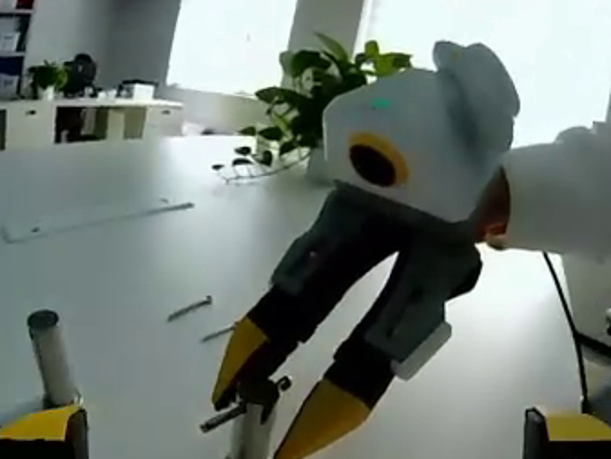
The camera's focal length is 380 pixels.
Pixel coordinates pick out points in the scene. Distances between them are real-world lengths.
The estimated distance from the spot at pixel 35,117 to the spot at pixel 205,369 is 2.803 m.
The depth of the spot at pixel 231,178 exceeds that of the spot at pixel 205,369 by 0.526 m.
The distance from the camera to the spot at pixel 412,371 is 0.155 m.
From where the picture was taken, the spot at pixel 523,398 is about 0.270 m away.
The spot at pixel 488,278 appears at a camera distance of 0.528 m.
Of the spot at pixel 35,117 and the spot at pixel 320,29, the one in front from the camera's view is the spot at pixel 35,117.
The distance of the spot at pixel 320,29 from the spot at pixel 231,178 is about 2.445 m.
